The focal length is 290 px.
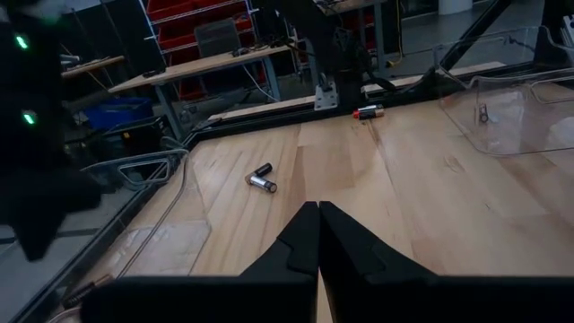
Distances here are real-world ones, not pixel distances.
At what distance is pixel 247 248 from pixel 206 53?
3.213 metres

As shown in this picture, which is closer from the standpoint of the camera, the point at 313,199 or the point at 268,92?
the point at 313,199

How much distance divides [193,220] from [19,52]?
0.263 meters

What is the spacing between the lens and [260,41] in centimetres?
301.8

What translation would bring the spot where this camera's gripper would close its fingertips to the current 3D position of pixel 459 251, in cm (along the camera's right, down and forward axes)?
(14.9, 6.3, 16.0)

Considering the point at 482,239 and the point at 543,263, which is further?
the point at 482,239

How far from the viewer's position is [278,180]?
0.455m

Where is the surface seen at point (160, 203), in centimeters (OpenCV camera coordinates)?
(-21.2, 6.4, 47.6)

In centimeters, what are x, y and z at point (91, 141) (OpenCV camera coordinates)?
(-161.3, -18.7, 234.7)

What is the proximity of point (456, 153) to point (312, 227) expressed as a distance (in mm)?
400

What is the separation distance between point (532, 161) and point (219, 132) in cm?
57.3

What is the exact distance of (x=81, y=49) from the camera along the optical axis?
359.8 centimetres

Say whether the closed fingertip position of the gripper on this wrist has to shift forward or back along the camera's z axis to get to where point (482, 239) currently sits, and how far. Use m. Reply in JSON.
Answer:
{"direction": "forward", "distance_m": 0.166}

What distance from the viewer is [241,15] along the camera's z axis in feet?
10.171

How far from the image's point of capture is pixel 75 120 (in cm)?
310.4

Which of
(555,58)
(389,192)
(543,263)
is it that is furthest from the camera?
(555,58)

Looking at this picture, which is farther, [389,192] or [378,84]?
[378,84]

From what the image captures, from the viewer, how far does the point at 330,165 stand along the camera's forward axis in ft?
1.502

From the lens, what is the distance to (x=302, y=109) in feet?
2.250

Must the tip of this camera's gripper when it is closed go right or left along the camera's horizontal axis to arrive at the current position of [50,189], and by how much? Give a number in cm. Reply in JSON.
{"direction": "left", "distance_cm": 18.2}

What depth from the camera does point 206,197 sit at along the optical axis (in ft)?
1.502

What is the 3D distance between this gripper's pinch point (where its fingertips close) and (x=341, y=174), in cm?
32.7

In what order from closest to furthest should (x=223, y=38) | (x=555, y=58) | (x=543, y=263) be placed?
1. (x=543, y=263)
2. (x=555, y=58)
3. (x=223, y=38)

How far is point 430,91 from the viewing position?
586mm

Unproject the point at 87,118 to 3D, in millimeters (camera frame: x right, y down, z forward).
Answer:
(-2116, -476, 3022)

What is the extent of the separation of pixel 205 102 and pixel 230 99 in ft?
1.067

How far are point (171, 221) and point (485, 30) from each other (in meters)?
0.630
